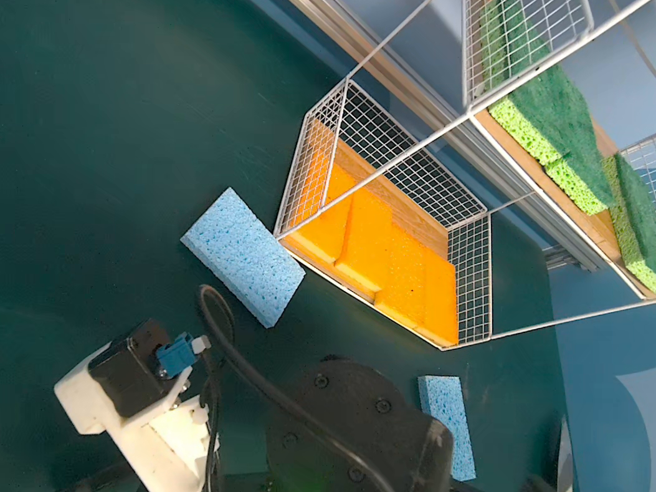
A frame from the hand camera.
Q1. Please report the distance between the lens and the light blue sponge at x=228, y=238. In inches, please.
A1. about 15.5 in

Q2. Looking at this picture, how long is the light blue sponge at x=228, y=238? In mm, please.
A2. about 115 mm

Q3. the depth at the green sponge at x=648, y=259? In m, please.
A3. about 0.354 m

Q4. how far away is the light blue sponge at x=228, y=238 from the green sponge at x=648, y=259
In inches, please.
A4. about 14.3 in

